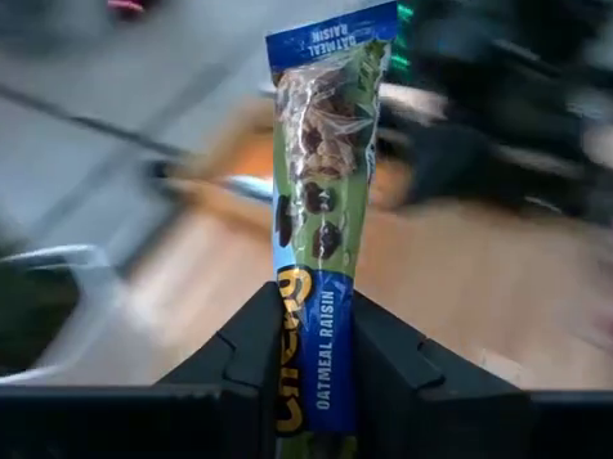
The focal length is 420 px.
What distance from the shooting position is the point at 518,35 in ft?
1.04

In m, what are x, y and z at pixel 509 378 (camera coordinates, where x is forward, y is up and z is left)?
(0.392, -0.137, -0.185)

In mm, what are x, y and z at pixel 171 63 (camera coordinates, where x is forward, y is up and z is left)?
(2641, 1074, 872)

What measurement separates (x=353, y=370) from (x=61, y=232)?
2052mm

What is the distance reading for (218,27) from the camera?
9.431ft

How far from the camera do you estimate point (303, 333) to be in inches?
3.33

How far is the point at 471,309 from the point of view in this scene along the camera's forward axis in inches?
17.30

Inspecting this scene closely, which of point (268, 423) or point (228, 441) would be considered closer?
point (228, 441)

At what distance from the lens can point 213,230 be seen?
54.2cm

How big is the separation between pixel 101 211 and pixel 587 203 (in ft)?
6.13

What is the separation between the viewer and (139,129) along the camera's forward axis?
2232mm

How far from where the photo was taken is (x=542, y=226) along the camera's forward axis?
0.50 meters

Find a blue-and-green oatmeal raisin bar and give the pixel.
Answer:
[323, 192]

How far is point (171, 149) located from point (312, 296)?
7.071ft

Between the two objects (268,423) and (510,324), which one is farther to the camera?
(510,324)

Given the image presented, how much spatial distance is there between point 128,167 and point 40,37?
1.99 m

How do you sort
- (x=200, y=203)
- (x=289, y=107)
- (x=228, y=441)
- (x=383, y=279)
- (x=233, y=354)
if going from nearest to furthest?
(x=228, y=441), (x=233, y=354), (x=289, y=107), (x=383, y=279), (x=200, y=203)

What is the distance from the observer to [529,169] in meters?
0.49
